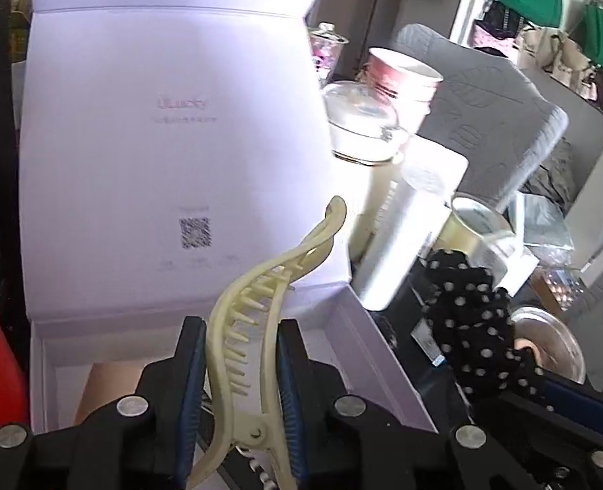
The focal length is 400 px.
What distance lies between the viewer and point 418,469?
7.0cm

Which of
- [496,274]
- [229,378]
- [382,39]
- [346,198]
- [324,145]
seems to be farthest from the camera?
[382,39]

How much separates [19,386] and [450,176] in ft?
1.37

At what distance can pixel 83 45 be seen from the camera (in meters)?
0.23

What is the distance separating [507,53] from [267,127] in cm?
182.9

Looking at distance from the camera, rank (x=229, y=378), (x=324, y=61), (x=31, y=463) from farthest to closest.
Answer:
(x=324, y=61) > (x=229, y=378) > (x=31, y=463)

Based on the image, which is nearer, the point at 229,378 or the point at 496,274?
the point at 229,378

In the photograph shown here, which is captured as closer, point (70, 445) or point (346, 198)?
point (70, 445)

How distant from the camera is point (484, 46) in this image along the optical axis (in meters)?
1.56

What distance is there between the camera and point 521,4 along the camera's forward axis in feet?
4.42

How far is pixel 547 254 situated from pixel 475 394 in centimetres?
171.0

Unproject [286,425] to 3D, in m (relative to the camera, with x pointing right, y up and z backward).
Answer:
(-0.002, -0.044, -0.090)

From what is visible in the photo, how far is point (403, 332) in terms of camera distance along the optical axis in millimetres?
357

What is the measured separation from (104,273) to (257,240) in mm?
102

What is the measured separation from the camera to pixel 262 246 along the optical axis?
268mm

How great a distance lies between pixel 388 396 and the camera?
0.848 ft

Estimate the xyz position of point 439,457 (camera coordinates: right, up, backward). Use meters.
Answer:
(0.031, -0.044, -0.073)

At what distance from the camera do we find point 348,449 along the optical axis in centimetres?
7.5

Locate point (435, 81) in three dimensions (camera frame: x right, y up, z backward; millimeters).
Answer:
(155, 178, -406)

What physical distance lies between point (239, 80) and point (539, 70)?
2302 millimetres

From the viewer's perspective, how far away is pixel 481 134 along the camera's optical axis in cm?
61.4

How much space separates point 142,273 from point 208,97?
0.13 m

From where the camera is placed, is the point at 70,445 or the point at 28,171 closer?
the point at 70,445
